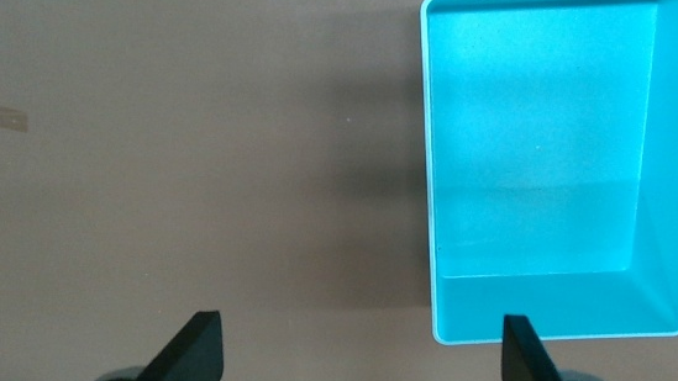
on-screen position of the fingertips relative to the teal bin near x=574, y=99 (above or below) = below
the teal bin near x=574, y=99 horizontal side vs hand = right
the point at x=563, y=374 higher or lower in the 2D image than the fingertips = lower
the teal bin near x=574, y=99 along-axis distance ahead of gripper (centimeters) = 32.6
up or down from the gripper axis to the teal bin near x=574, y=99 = up
